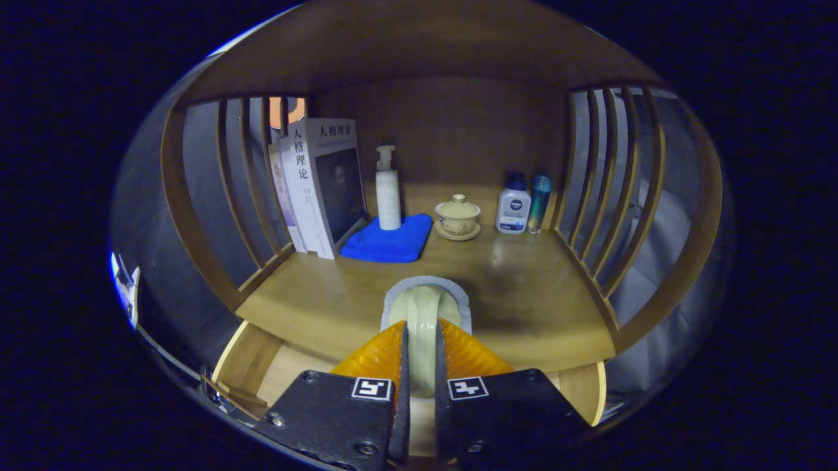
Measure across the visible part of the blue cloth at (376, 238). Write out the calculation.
True size ≈ 13.9 cm
Edges: (349, 238), (426, 238)
Size in pixels = 426 − 349 = 77 px
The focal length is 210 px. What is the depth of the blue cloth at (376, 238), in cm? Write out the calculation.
Distance = focal length × true size / size in pixels = 210 × 13.9 / 77 = 37.9 cm
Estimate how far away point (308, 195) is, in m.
0.290
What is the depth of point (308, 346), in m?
0.186
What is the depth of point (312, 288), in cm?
27.9
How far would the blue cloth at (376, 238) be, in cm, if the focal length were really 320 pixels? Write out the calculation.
Distance = focal length × true size / size in pixels = 320 × 13.9 / 77 = 57.8 cm
